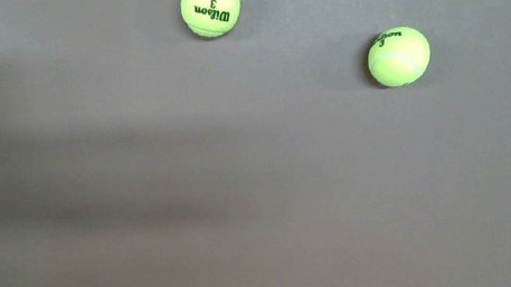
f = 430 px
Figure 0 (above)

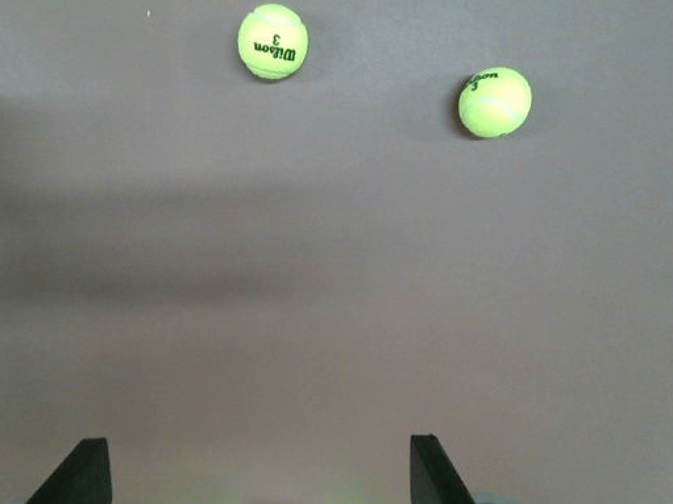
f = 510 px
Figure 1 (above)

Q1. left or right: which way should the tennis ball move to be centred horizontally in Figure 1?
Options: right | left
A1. left

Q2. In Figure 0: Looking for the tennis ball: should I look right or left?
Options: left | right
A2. right

